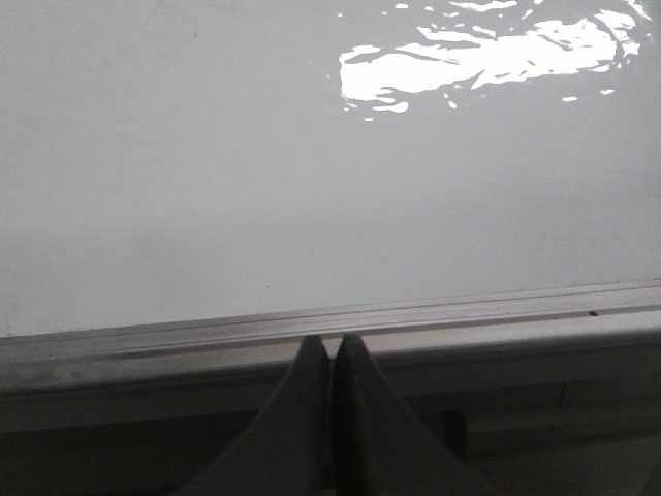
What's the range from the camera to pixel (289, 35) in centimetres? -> 20.0 centimetres
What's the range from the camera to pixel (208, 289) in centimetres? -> 18.6 centimetres
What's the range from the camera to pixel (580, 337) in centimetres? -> 17.8 centimetres
